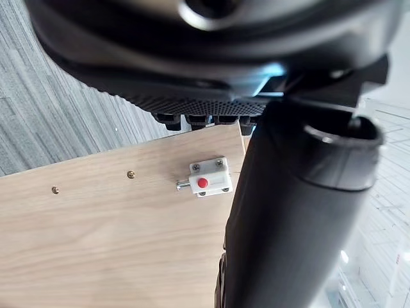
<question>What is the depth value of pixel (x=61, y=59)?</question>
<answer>0.048 metres.</answer>
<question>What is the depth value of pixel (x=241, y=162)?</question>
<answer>0.177 metres.</answer>
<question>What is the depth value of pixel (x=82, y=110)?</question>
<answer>1.030 metres.</answer>
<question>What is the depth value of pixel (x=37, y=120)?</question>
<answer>0.852 metres.</answer>
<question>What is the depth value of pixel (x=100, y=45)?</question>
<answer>0.042 metres.</answer>
